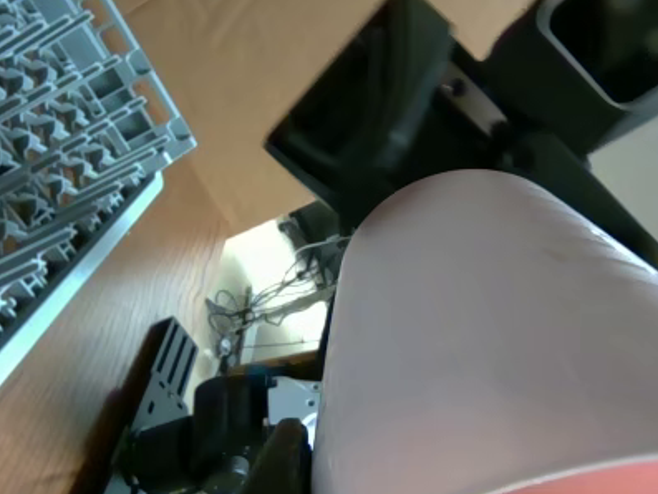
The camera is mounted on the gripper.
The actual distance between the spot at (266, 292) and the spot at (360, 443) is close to 2.960m.
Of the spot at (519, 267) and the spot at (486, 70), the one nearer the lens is the spot at (519, 267).
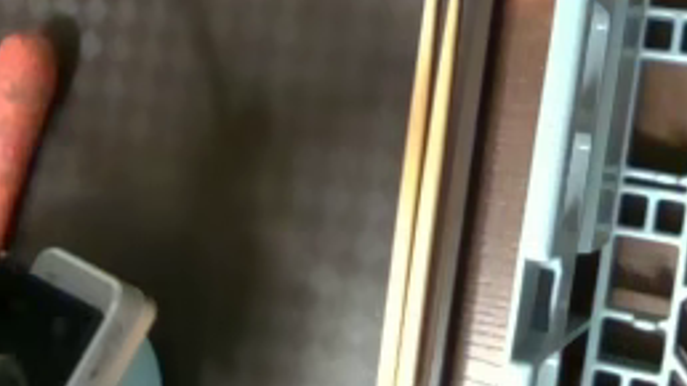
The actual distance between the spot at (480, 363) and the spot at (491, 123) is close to 0.097m.
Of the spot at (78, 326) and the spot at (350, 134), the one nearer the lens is the spot at (78, 326).
